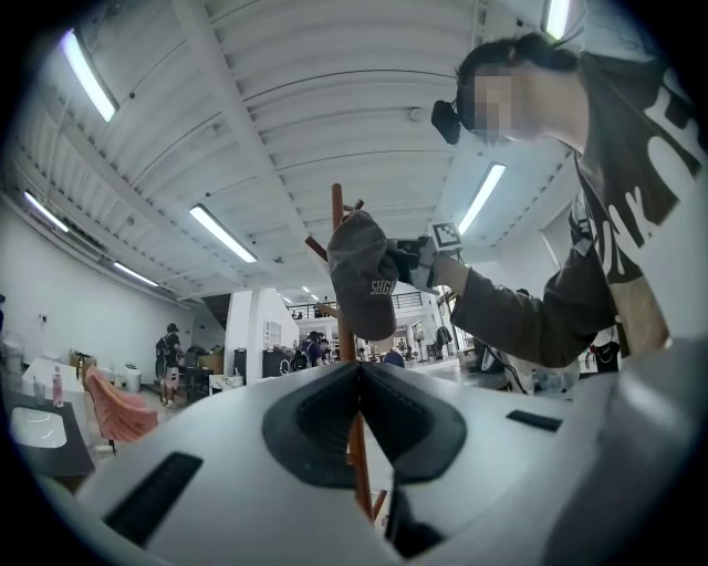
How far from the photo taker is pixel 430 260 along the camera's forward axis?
1.048 feet

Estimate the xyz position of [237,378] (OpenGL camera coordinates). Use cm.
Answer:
(-211.8, -174.1, -236.2)

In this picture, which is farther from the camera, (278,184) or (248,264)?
(248,264)

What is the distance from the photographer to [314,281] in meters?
3.294

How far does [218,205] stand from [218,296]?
3.198m

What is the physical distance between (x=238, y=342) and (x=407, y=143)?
4.578 metres

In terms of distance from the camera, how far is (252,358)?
8.900 ft

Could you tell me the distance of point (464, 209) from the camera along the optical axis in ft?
6.930

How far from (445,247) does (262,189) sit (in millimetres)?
2006

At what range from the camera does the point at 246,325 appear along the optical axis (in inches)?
137.47

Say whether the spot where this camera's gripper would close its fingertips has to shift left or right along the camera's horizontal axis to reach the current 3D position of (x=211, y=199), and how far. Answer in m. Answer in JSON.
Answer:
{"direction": "left", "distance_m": 1.724}

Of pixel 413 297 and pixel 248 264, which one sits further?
pixel 413 297

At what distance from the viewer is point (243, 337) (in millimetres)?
3346

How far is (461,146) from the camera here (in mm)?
1242

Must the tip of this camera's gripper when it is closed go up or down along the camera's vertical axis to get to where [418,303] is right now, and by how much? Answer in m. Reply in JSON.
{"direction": "down", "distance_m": 0.647}

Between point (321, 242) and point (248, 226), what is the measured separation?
1126mm

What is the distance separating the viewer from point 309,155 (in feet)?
4.345

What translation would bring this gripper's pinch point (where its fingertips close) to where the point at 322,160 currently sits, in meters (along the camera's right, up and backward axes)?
(-0.333, 1.226, -1.286)

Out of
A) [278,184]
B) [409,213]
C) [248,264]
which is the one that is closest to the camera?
[278,184]

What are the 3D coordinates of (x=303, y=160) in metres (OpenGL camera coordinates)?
(-0.505, 1.168, -1.368)

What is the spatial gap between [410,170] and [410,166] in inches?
2.19

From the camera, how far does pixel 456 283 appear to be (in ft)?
1.035

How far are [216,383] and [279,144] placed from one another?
3.539 metres

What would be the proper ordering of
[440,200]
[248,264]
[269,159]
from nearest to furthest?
[269,159], [440,200], [248,264]

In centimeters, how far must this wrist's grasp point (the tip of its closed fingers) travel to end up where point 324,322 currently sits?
614.2

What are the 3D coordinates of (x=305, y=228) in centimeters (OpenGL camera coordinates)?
(-71.0, 75.6, -225.2)

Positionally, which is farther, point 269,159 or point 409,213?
point 409,213
